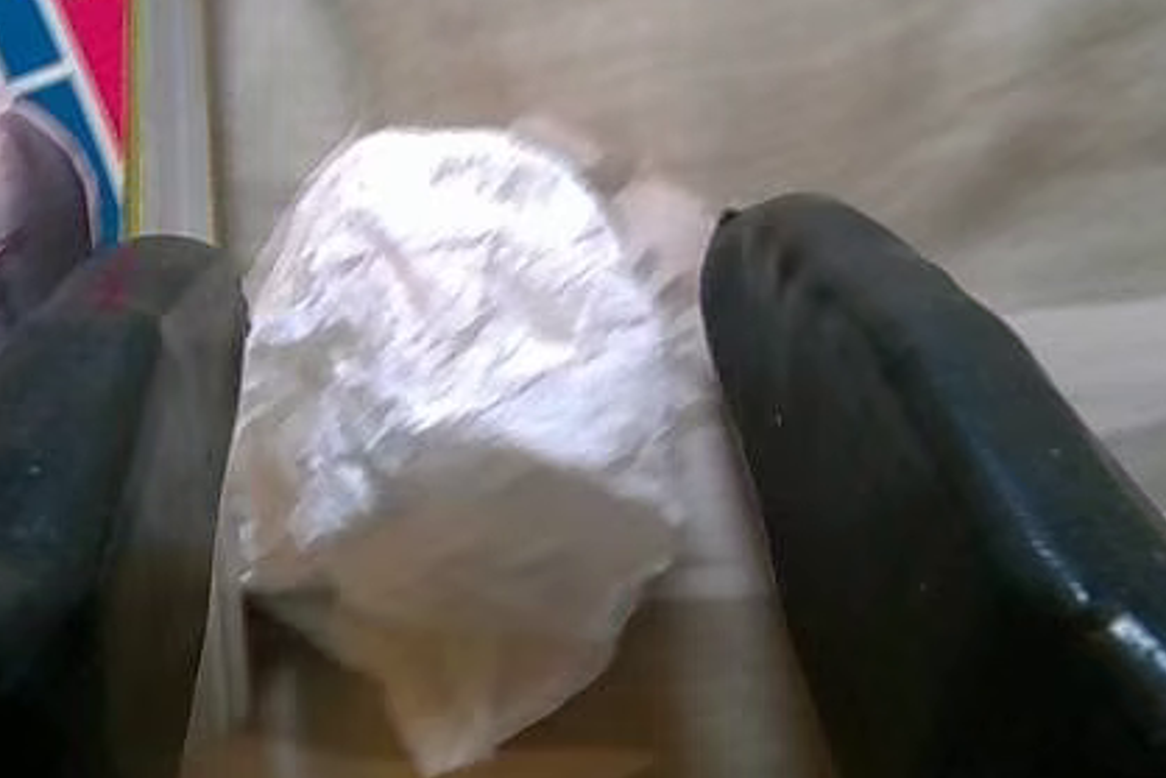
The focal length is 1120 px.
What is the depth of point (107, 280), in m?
0.08
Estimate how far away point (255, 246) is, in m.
0.13
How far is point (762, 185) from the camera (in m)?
0.11
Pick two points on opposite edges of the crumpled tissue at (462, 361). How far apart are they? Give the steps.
Real span ≈ 6.3 cm
Opposite edges: (438, 774), (476, 128)
Span in the image = √((476 − 438)² + (774 − 128)²) = 647 px
